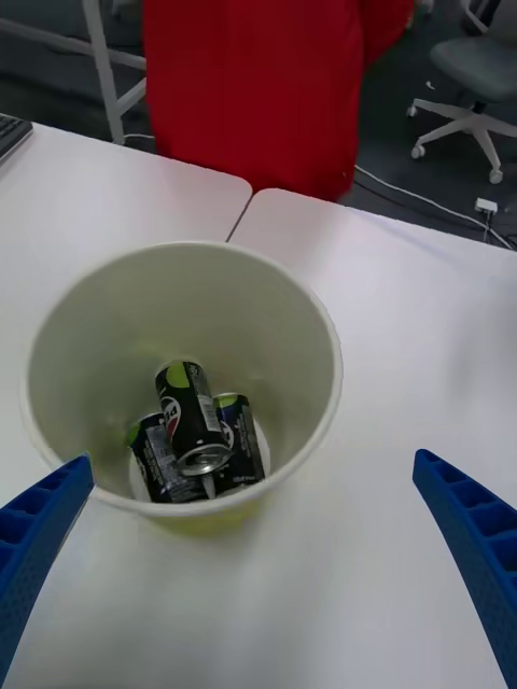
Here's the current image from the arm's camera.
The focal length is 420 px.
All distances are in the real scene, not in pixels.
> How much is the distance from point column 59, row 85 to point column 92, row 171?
2129 mm
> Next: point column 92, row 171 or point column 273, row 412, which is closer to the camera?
Point column 273, row 412
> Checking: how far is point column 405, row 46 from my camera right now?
2850 mm
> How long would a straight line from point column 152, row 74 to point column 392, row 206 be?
1497 mm
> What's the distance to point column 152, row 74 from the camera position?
684 mm
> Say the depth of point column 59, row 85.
2333 mm
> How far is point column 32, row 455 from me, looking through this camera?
459 mm
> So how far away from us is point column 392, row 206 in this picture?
1937 mm
